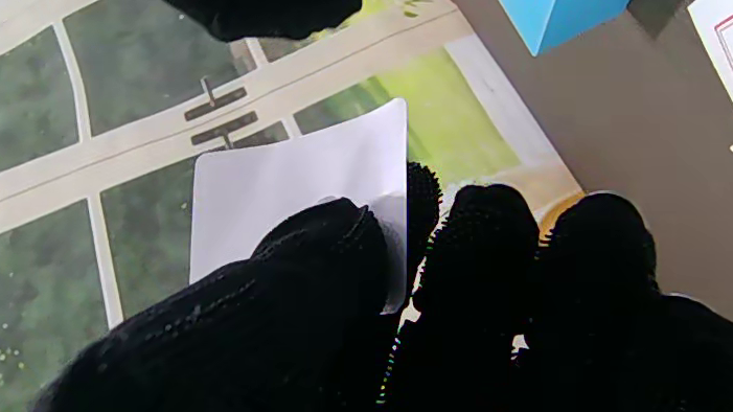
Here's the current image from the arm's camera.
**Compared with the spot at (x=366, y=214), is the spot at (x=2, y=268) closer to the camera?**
nope

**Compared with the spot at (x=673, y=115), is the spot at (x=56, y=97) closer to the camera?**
nope

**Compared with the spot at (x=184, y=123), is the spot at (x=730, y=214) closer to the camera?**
yep

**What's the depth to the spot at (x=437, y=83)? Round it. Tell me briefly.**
About 0.54 m from the camera.

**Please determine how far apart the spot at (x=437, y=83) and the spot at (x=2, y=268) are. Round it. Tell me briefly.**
Approximately 0.43 m.

